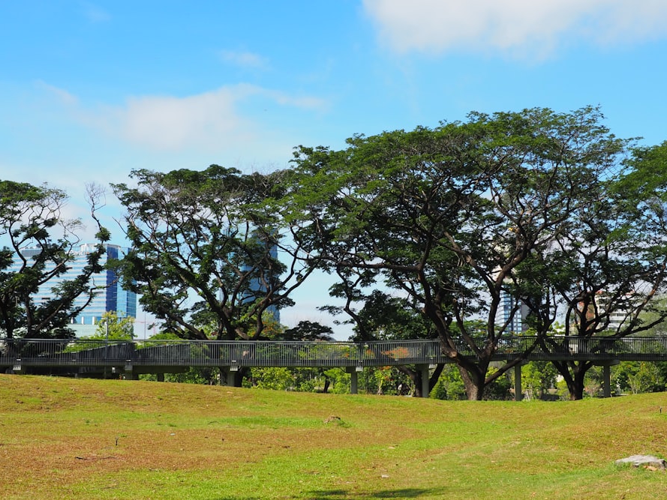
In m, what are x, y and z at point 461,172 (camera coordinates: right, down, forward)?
(5.06, -3.10, 30.07)

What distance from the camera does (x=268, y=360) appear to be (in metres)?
33.6

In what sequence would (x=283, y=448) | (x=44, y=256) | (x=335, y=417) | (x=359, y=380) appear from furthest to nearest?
(x=359, y=380), (x=44, y=256), (x=335, y=417), (x=283, y=448)

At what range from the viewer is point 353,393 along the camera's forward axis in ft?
111

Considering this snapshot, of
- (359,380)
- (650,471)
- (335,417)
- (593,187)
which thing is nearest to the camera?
(650,471)

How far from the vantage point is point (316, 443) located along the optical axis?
17.3m

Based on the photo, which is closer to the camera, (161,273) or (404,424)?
(404,424)

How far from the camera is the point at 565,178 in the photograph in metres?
30.6

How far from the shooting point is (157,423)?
20.9 m

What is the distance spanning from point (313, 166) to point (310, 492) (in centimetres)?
2429

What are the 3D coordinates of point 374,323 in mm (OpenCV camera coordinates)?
(2033, 3686, 37989)

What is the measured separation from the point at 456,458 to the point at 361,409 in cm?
1165

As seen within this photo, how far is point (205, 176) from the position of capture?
3678 cm

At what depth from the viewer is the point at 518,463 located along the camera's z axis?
43.4 feet

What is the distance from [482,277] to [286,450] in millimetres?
19470

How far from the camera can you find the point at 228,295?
38.1 metres

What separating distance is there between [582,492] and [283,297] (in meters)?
28.6

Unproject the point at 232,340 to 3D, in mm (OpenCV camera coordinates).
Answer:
(-4612, 4165, 34807)

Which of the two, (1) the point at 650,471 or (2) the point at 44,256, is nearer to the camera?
(1) the point at 650,471

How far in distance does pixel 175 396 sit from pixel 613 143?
1888cm

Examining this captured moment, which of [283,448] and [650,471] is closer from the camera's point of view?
[650,471]

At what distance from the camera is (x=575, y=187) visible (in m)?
30.8

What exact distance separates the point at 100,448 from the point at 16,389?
424 inches
